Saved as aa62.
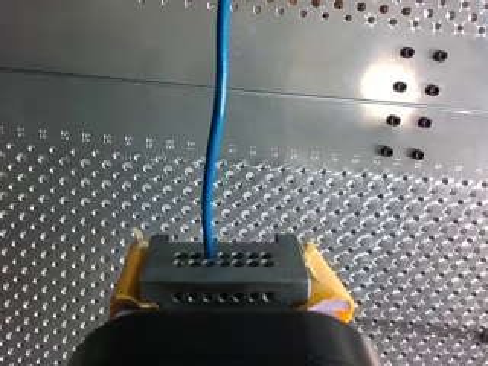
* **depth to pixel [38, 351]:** 48.8 centimeters.
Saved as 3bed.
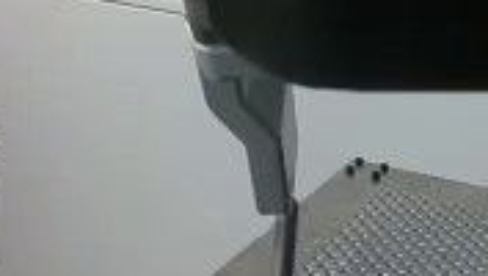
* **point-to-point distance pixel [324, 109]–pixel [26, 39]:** 62.1 centimeters.
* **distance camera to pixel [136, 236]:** 174.1 centimeters.
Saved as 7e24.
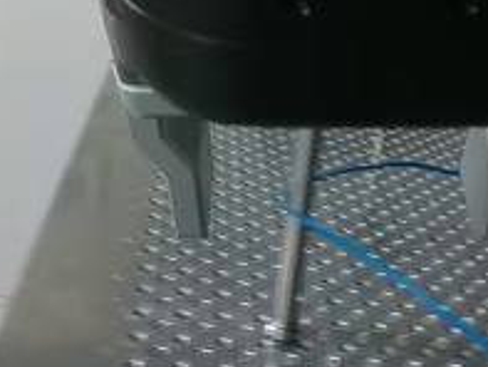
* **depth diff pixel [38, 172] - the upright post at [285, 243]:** 101.8 centimeters.
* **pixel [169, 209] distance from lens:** 47.5 centimeters.
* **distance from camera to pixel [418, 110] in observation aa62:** 44.3 centimeters.
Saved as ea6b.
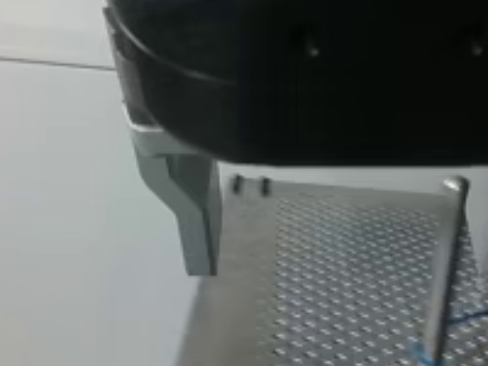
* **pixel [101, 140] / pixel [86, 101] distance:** 7.0 centimeters.
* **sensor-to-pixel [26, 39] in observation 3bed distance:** 171.0 centimeters.
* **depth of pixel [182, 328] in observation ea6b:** 142.4 centimeters.
